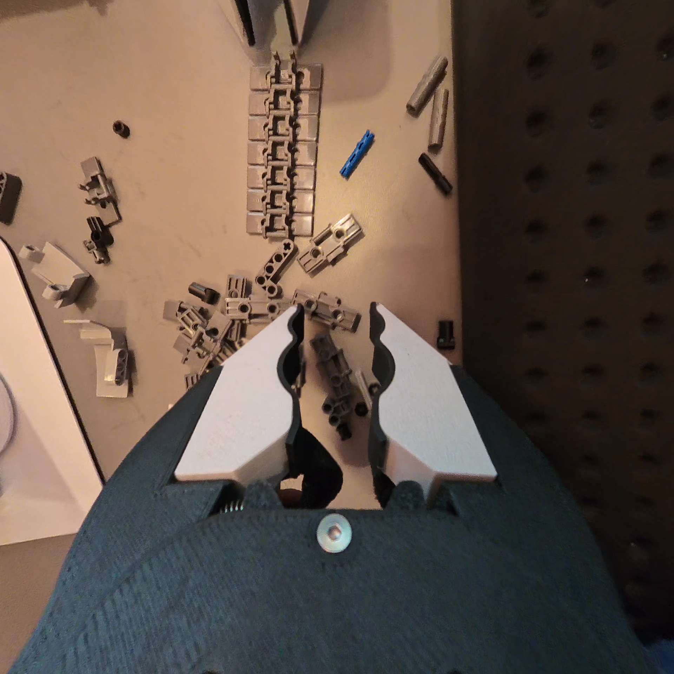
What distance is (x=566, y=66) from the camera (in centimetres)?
11.5

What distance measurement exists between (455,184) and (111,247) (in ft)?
0.68

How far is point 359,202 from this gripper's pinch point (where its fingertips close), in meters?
0.06

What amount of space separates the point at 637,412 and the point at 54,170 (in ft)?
1.13

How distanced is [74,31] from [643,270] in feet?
1.05

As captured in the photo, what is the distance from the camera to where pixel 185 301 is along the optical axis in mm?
176

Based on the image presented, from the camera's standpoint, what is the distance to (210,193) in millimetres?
164

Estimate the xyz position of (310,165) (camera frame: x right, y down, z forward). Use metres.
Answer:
(-0.015, -0.093, 0.153)

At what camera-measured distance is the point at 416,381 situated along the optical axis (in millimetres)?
87

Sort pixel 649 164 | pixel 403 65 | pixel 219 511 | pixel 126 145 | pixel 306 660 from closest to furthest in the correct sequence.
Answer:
pixel 306 660, pixel 219 511, pixel 649 164, pixel 403 65, pixel 126 145

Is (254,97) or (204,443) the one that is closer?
(204,443)

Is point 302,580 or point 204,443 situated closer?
point 302,580

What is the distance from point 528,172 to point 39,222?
28.2cm

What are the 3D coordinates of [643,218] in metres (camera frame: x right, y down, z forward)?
(0.128, -0.049, 0.118)

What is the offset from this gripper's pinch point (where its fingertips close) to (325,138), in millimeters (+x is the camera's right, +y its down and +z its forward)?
(-6, -91, 0)

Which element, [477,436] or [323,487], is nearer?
[477,436]

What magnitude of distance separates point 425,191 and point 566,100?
0.06m

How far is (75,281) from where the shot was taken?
17.1cm

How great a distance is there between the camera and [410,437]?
7.0cm

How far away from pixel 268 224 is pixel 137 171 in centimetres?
9.0

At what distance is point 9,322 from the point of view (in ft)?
0.64

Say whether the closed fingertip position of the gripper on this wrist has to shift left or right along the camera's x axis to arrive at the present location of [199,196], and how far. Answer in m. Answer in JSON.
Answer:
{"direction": "left", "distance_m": 0.081}

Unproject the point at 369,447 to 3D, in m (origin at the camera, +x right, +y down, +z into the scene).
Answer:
(0.009, 0.031, 0.078)

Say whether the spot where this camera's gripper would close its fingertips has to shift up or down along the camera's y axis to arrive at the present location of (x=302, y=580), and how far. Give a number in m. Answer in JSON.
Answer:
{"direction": "down", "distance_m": 0.053}

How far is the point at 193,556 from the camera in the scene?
0.05 m

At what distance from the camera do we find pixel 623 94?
113 millimetres

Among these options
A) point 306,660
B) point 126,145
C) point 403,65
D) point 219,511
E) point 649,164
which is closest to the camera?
point 306,660
